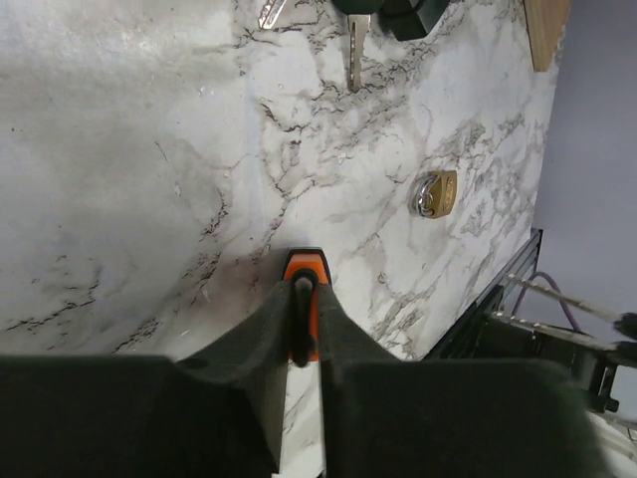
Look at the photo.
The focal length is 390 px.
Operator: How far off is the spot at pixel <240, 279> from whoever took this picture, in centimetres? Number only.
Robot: 17.4
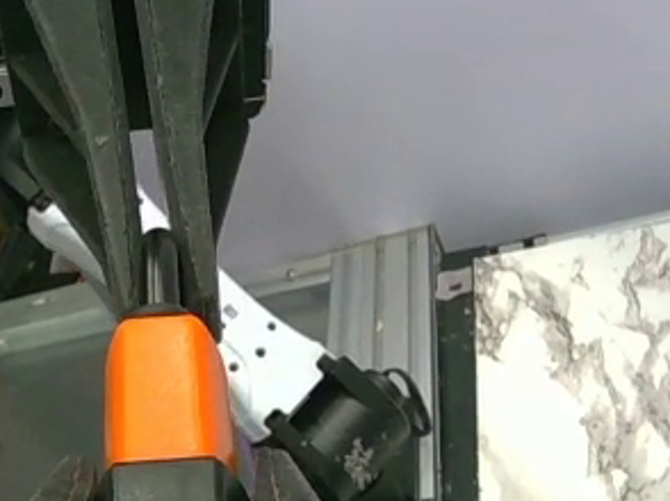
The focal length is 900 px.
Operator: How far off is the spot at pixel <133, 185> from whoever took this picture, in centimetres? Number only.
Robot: 16.4
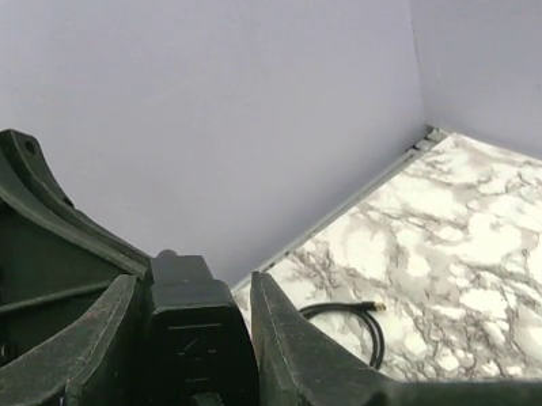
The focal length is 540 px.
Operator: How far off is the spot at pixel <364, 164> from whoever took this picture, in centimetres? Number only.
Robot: 94.5
